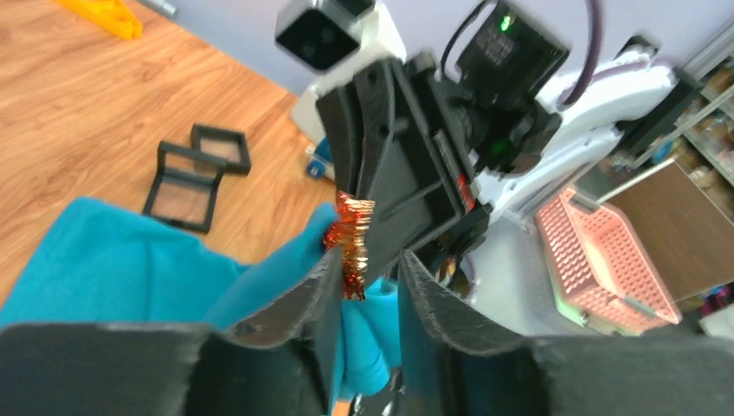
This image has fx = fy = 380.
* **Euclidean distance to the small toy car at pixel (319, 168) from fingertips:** 434mm
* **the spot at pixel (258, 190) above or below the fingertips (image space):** above
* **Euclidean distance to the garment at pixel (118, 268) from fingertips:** 319mm
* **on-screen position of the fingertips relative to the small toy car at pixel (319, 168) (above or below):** below
